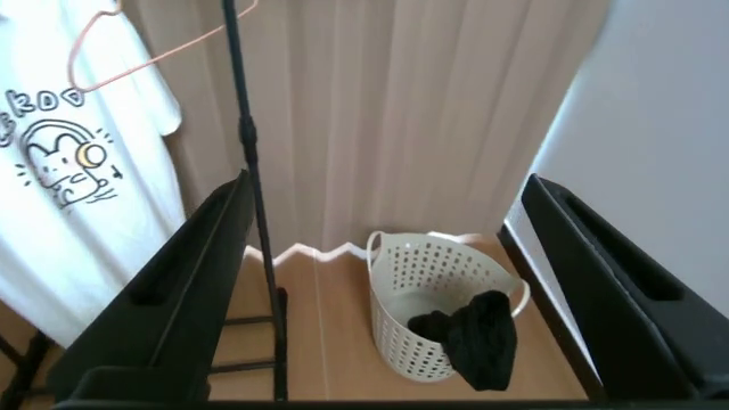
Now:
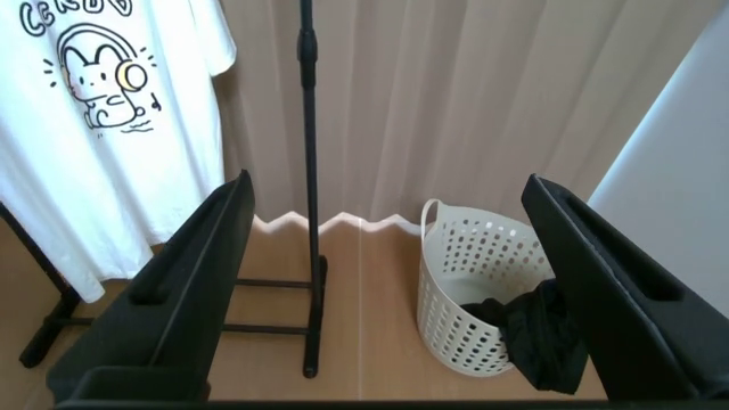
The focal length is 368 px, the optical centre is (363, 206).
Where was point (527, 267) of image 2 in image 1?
[465, 278]
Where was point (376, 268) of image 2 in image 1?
[333, 294]
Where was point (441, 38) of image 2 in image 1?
[368, 92]
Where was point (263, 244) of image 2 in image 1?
hidden
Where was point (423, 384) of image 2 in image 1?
[382, 394]
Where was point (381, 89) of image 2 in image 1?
[321, 137]
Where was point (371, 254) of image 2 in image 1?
[328, 282]
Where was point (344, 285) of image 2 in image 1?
[306, 314]
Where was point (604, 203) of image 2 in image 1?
[519, 217]
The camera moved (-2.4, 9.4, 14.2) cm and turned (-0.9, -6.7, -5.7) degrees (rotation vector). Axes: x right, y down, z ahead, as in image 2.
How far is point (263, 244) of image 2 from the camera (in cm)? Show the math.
Match in image 1: hidden, so can't triangulate
Depth ≈ 122.2 cm
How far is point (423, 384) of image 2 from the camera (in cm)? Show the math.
Match in image 1: (382, 394)
Lens distortion: small
With the camera's turn undone = (382, 394) rotated by (0.9, 6.7, 5.7) degrees = (407, 392)
Disparity in x = 407 - 423 = -16 px
Pixels from centre = 407 - 363 = 44 px
Depth = (focal length × move right - pixels from centre × move ahead) / disparity = (368 × (-2.4) - 44 × 14.2) / (-16) = (-883.2 - 624.8) / (-16) = -1508 / (-16) = 94.2 cm
